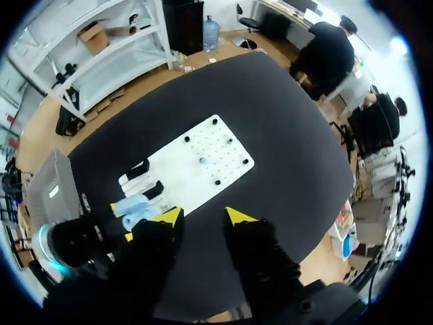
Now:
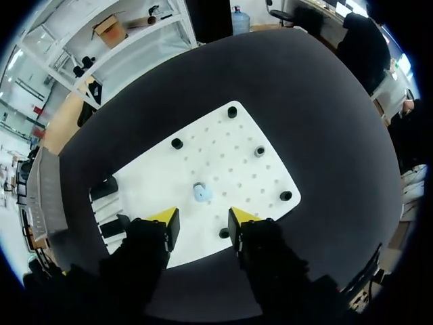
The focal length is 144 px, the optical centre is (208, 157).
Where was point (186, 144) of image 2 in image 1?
[191, 139]
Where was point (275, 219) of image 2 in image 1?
[242, 174]
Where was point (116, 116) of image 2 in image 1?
[134, 123]
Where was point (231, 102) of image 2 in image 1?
[214, 115]
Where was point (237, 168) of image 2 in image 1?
[219, 150]
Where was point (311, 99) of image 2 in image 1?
[260, 110]
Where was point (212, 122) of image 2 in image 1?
[204, 127]
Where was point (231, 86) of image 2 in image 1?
[212, 105]
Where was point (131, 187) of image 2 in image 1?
[159, 168]
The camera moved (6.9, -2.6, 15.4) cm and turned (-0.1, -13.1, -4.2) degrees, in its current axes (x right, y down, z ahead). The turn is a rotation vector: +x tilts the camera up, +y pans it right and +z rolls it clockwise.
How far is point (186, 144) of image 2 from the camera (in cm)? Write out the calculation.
In image 1: (191, 139)
Lens distortion: small
Without the rotation = (191, 139) rotated by (0.1, 13.1, 4.2) degrees = (225, 139)
Shift in x = 225 − 186 = 39 px
Pixels from centre = 225 − 208 = 17 px
Depth = (focal length × move right − pixels from centre × move ahead) ÷ shift = (144 × 6.9 − 17 × 15.4) ÷ 39 = (993.6 − 261.8) ÷ 39 = 731.8 ÷ 39 = 18.8 cm
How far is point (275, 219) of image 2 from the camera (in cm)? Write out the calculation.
In image 1: (242, 174)
Lens distortion: too large to triangulate
Estimated depth ≈ 14.2 cm
